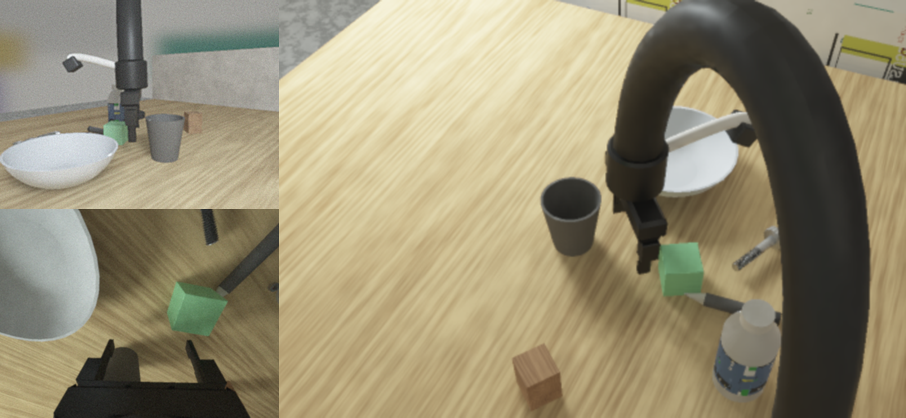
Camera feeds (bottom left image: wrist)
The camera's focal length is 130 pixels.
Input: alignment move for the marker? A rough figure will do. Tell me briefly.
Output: Slide 11cm right and 11cm up.
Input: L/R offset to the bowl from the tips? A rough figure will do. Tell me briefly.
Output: 13cm left, approximately.
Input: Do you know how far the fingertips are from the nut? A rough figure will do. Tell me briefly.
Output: Approximately 17cm.
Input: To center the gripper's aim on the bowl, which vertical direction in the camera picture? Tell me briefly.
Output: Up in the wrist-cam view.
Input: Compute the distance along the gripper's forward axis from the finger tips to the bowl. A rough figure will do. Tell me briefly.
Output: Estimated 2cm.
